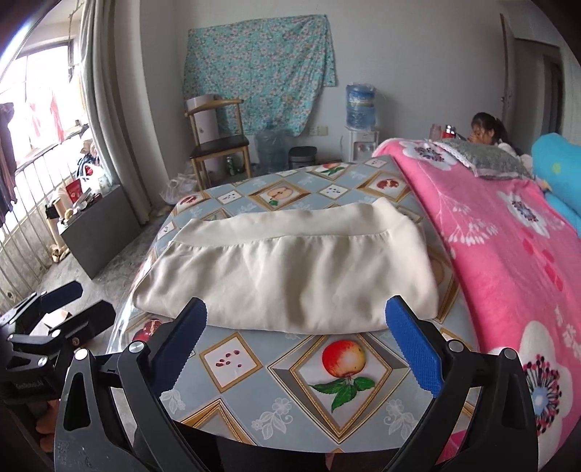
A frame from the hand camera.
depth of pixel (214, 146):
1.24 m
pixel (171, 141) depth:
1.38 m
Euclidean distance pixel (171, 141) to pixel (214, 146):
0.49 m
